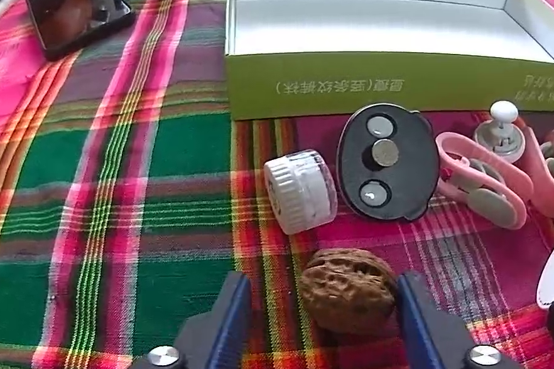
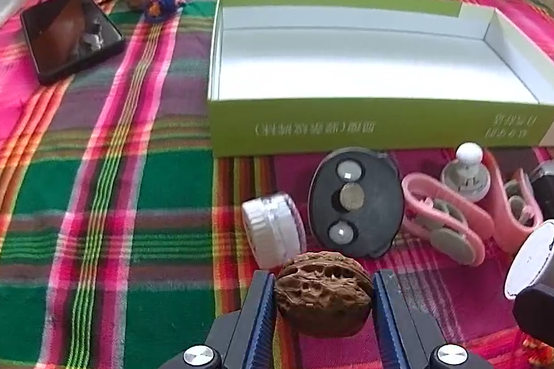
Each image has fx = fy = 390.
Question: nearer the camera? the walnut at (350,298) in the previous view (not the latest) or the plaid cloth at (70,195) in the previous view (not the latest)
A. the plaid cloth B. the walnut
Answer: B

